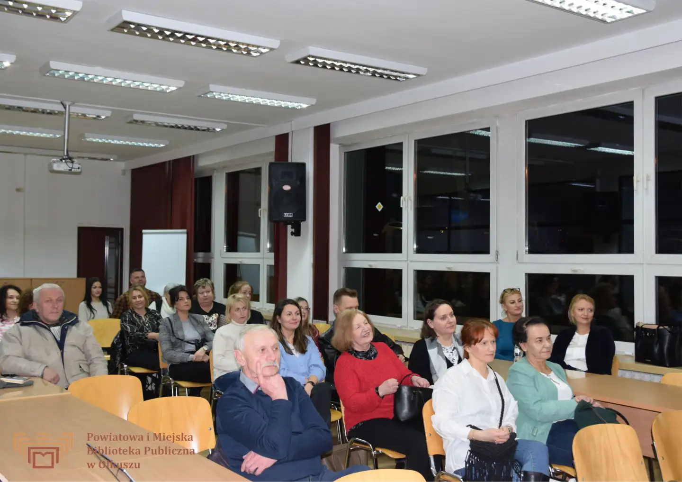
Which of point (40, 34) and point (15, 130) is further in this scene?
point (15, 130)

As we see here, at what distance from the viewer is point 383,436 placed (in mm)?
3723

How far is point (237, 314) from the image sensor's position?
5.53 metres

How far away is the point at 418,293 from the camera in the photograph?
7.24 m

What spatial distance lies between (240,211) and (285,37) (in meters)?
5.40

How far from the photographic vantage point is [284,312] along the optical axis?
4.93 meters

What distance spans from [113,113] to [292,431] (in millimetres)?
6041

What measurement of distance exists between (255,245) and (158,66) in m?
4.28

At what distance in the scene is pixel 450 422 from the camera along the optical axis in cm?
319

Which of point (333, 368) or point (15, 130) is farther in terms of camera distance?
point (15, 130)

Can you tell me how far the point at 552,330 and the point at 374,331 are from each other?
182 cm

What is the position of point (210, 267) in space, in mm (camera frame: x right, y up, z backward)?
(-2086, -418, -10586)

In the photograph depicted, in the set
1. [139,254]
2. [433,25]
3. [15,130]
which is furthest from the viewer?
[139,254]

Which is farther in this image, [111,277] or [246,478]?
[111,277]

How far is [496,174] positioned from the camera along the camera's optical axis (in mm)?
6402

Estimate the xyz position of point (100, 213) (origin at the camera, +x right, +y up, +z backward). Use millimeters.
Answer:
(-4258, 487, -11688)

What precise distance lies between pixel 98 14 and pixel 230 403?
3.20 meters

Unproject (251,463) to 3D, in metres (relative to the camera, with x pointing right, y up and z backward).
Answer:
(-0.36, -0.89, -2.63)

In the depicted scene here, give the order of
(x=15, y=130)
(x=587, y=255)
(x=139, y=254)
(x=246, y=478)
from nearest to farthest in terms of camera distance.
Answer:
(x=246, y=478), (x=587, y=255), (x=15, y=130), (x=139, y=254)

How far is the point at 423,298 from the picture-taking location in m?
7.18

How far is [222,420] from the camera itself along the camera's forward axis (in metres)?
2.71

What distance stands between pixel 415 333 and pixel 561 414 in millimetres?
3448

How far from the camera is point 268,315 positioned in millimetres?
8953
